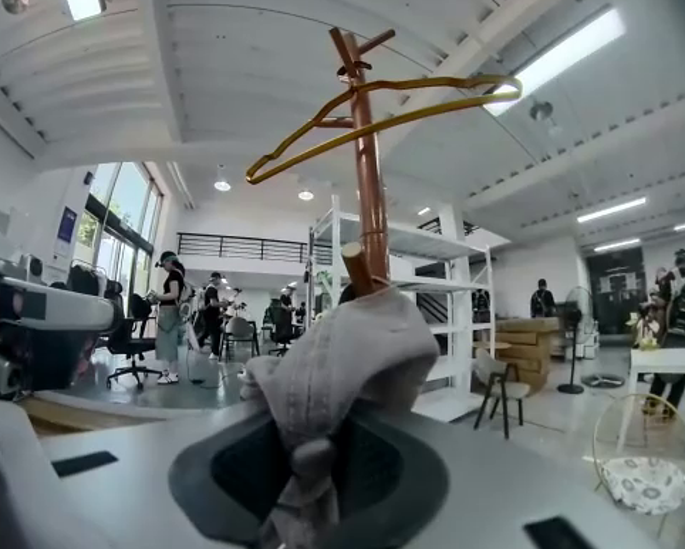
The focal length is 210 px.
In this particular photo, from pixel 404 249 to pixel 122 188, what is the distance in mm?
5401

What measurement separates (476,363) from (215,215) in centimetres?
694.4

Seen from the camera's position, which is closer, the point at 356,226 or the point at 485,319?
the point at 356,226

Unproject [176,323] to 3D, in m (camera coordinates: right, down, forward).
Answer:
(-1.903, 0.557, 2.004)

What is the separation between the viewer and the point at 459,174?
8.327 ft

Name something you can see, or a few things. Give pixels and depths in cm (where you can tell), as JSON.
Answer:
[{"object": "coat rack", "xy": [364, 167], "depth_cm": 26.9}, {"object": "cap", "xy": [346, 352]}]

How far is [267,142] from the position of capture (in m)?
1.89

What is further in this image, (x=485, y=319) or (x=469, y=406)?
(x=485, y=319)

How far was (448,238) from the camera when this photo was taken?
6.694 feet

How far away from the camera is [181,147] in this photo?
1541 mm

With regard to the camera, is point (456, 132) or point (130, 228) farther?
point (130, 228)

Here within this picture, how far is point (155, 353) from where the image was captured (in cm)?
178.5

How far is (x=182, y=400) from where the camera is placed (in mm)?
1448

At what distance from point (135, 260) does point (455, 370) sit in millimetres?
6522

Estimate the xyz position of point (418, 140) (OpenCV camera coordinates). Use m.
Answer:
(0.810, -1.379, 2.020)

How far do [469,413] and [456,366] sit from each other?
493 millimetres

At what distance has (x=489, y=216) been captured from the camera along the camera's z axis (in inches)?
123.99

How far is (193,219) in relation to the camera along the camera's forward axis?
5.54m
